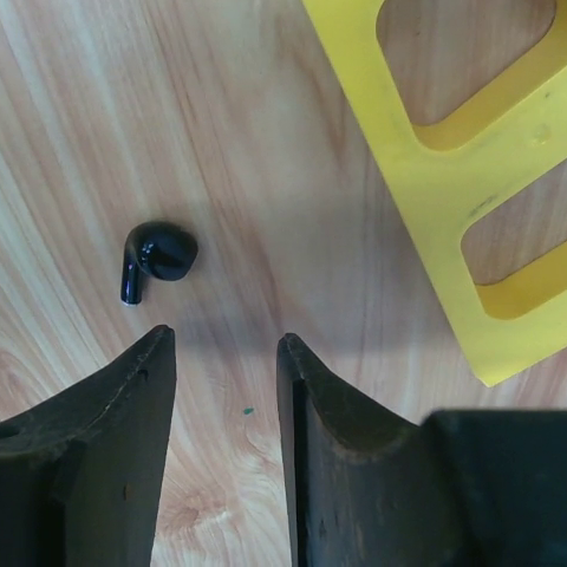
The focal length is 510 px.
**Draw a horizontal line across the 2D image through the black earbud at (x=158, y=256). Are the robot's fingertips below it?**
Yes.

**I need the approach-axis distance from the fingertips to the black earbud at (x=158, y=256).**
About 0.9 centimeters.

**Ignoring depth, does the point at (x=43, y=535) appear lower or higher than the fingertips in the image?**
In the image, the point at (x=43, y=535) appears lower than the fingertips.

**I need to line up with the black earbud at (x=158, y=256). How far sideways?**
Roughly 1.7 centimeters to the left.

